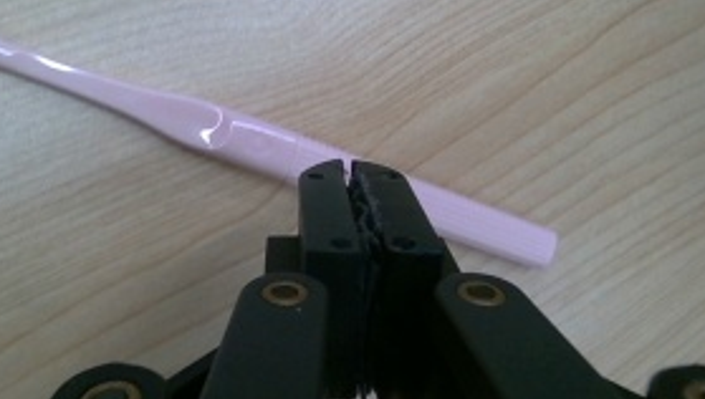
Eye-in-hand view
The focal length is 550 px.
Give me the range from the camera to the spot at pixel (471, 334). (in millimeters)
around 67 mm

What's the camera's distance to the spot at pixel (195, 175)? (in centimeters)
around 13.2 cm

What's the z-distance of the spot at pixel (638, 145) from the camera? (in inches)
around 7.3 in

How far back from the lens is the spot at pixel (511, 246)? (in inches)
around 6.4 in

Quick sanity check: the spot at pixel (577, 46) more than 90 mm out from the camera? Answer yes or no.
yes

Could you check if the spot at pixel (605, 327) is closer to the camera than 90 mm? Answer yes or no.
no

